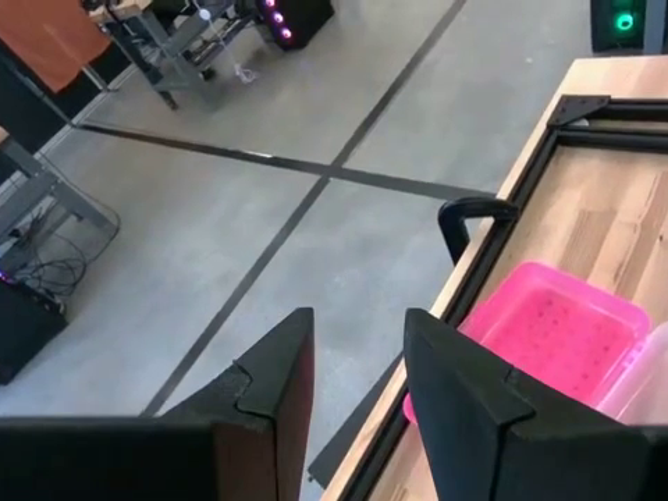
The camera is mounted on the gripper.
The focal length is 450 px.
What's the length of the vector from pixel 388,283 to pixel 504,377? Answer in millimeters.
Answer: 1660 millimeters
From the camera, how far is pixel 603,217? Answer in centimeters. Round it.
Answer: 52 centimeters
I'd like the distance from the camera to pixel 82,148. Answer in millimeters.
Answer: 4177 millimeters
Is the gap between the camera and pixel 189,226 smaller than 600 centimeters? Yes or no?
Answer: yes
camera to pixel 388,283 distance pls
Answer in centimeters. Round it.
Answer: 172 centimeters
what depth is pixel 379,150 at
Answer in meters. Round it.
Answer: 2.25 meters
